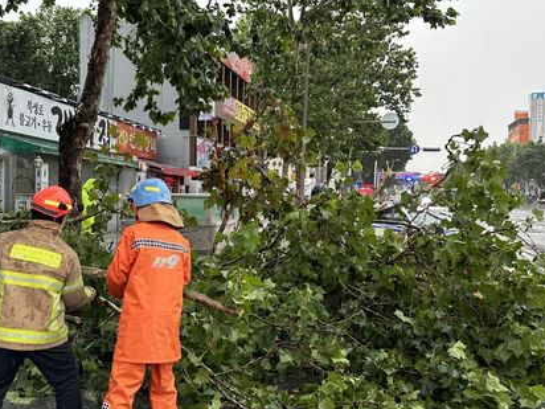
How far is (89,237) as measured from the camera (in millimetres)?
6520

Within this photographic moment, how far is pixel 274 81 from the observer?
86.0 ft

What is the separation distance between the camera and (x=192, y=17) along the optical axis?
25.4ft

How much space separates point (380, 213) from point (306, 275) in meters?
0.90

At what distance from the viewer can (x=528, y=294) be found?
6.37 metres

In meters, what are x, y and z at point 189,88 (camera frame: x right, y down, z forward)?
(-0.92, -1.29, 8.07)

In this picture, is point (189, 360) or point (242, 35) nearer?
point (189, 360)

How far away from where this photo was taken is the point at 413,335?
627 cm

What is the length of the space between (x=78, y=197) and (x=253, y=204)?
2.66 metres

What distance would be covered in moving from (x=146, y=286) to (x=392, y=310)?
307cm

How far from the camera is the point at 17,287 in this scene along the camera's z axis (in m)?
4.03

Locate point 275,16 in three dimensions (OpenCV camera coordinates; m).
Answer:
(0.04, -2.57, 10.09)

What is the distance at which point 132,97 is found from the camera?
923 cm

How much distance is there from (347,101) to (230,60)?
468 inches

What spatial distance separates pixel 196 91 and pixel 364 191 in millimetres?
2182

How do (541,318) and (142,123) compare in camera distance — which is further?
(142,123)

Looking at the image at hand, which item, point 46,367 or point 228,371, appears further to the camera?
point 228,371

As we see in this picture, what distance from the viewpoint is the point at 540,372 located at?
6209 millimetres

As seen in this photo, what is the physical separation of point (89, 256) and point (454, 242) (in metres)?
3.23

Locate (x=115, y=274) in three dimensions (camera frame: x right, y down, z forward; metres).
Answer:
(-0.94, 0.42, 4.27)

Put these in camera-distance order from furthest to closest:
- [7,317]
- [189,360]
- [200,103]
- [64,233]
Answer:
1. [200,103]
2. [64,233]
3. [189,360]
4. [7,317]

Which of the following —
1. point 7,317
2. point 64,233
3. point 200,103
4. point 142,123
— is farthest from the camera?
point 142,123

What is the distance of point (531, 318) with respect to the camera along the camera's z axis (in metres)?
6.46
